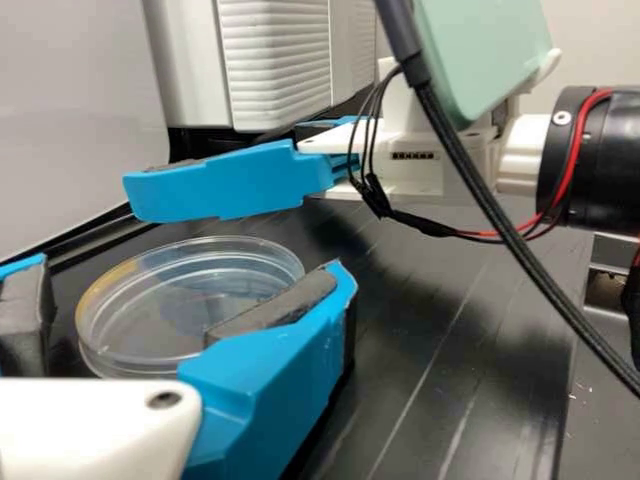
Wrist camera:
In this image, the depth of the spot at pixel 576,164 is roughly 16.2 cm.
For the spot at pixel 635,149 versus the spot at pixel 280,189, the deeper object is the spot at pixel 280,189.
Of the spot at pixel 329,426 and the spot at pixel 68,315, the one with the larger depth is the spot at pixel 68,315.
Seen from the camera, the spot at pixel 613,196 lies at a depth of 15.8 cm.
Taking depth into account, the spot at pixel 280,189 and the spot at pixel 329,426 are 11.3 cm apart.
